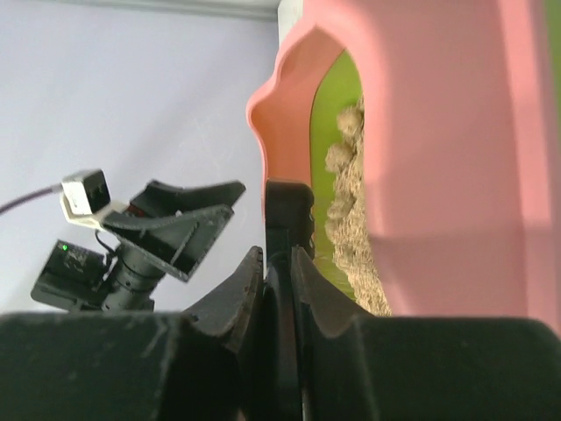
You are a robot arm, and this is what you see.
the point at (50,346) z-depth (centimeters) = 3.2
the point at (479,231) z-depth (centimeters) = 14.7
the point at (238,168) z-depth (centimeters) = 85.4
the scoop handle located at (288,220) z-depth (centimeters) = 17.7
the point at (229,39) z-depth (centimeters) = 83.7
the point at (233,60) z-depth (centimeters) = 84.2
